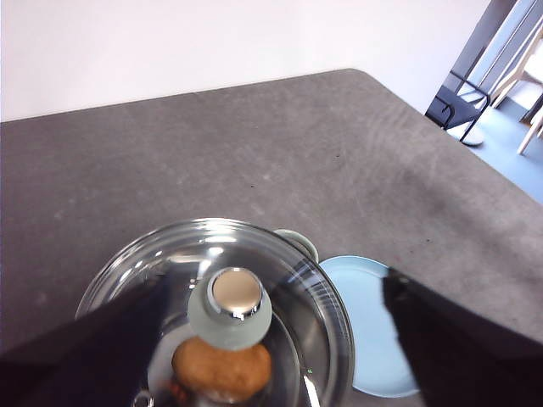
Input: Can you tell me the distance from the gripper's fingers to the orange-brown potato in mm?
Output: 232 mm
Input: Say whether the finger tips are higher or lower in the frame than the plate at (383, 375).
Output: higher
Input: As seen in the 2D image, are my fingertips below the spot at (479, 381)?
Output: no
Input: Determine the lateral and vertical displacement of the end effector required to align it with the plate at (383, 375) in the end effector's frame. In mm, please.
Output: 28 mm to the right; 7 mm down
